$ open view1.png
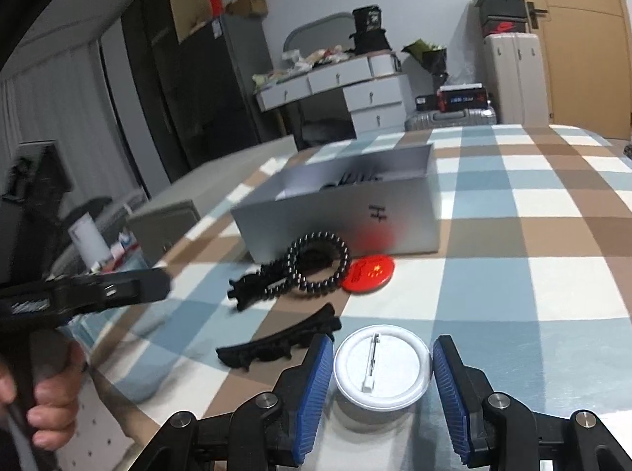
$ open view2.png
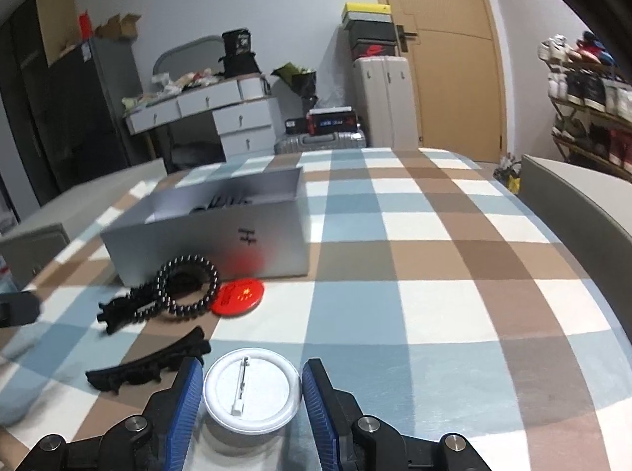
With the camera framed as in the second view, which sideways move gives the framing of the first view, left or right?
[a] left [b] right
[a] left

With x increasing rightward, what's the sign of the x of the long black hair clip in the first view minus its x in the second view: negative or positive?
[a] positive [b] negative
[a] positive

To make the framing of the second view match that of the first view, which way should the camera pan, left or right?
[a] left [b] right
[a] left

